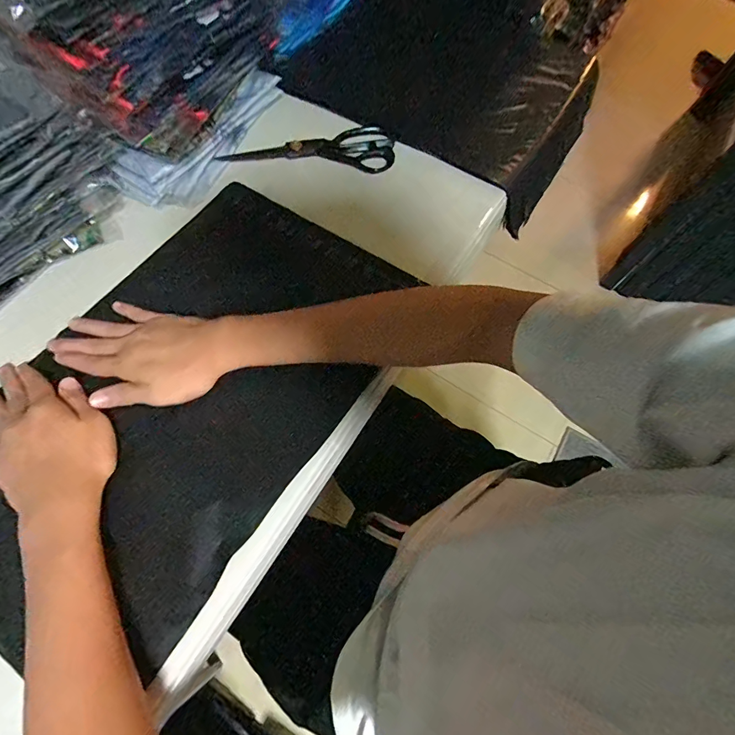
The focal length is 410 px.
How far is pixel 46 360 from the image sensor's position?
0.418 m

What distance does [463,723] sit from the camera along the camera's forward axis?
287mm

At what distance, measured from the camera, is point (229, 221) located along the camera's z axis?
1.700 ft

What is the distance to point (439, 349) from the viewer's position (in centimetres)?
37.9

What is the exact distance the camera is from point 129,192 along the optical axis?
1.628ft

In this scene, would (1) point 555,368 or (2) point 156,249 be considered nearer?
(1) point 555,368

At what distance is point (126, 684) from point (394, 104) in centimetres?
127.2

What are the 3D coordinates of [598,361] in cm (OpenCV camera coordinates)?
(15.3, -0.4, 27.1)

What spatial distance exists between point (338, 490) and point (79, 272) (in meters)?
0.441

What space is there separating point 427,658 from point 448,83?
1.096 metres

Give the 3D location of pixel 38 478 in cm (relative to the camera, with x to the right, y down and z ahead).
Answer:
(-25.3, 8.6, 31.5)

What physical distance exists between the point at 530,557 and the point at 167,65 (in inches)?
23.15

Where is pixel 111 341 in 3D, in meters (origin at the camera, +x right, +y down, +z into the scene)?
(-0.257, -0.026, 0.410)

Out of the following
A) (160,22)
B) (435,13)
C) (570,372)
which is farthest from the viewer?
(435,13)

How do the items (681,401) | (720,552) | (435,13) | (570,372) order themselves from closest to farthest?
(720,552)
(681,401)
(570,372)
(435,13)

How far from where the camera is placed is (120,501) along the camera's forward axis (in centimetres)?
35.0

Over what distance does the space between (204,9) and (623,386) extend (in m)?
0.548

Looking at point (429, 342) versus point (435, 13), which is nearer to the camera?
point (429, 342)

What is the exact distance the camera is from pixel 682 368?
0.236 m

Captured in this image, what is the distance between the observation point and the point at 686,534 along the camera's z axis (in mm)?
211

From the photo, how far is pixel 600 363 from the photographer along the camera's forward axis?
27.0cm

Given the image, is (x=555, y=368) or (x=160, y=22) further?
(x=160, y=22)

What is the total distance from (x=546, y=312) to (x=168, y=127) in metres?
0.454
